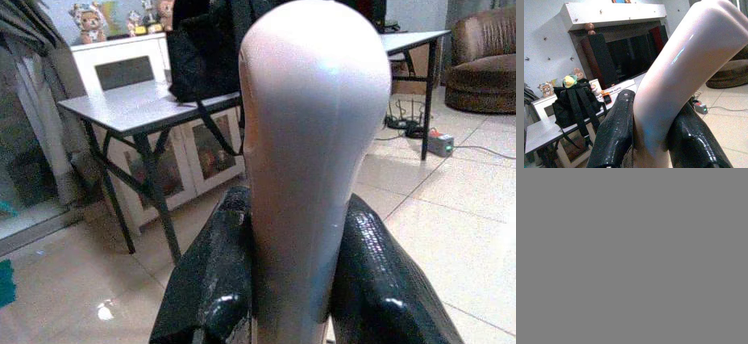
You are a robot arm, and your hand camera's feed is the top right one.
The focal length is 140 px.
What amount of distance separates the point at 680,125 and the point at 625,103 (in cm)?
2.8

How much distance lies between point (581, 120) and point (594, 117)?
0.091 metres

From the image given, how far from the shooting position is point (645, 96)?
0.213 feet

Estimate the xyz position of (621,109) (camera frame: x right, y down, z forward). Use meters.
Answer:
(-0.007, 0.013, 0.066)

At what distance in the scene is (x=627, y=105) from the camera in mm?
70

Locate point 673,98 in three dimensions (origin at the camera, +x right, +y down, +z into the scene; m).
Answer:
(0.016, 0.007, 0.060)

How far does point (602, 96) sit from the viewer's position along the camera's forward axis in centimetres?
119.4

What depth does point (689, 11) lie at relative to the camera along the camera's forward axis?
2.56 inches

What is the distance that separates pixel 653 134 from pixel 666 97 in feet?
0.065

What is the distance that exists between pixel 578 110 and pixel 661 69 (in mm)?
895

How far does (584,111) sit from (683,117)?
3.083 ft

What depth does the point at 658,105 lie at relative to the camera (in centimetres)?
6.2

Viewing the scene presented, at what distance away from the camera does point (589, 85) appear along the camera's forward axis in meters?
1.007

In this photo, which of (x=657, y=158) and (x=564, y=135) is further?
(x=564, y=135)

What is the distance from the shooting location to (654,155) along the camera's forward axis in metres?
0.074

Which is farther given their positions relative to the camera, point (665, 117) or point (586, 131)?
point (586, 131)

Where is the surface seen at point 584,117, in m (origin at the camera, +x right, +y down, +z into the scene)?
(-0.335, 0.225, 0.911)

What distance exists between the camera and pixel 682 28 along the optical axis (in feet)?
0.204

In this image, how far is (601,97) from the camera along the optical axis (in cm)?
117.6

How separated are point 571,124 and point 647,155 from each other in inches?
38.42

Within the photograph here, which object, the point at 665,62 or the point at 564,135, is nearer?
the point at 665,62
